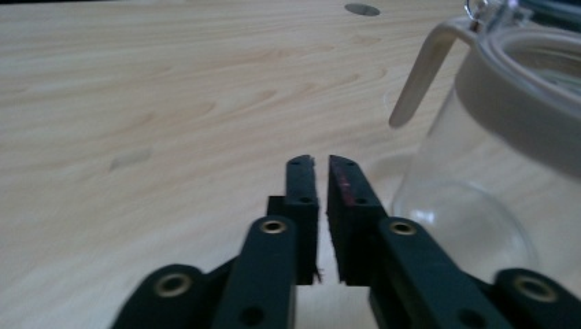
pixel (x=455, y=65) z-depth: 309 millimeters
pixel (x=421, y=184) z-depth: 182 millimeters
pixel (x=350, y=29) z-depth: 350 millimeters
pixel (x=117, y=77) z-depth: 231 millimeters
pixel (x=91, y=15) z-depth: 306 millimeters
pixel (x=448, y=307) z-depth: 48 millimeters
